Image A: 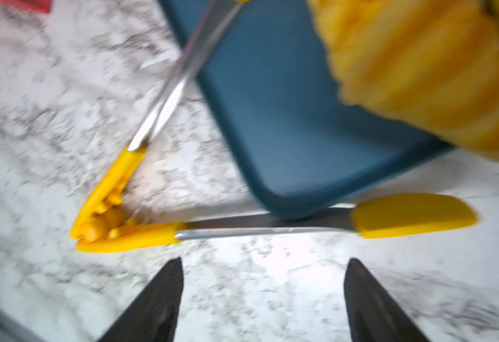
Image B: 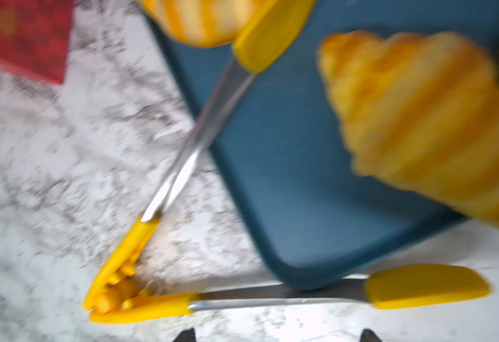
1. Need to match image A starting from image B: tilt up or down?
down
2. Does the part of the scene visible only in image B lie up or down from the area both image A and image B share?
up
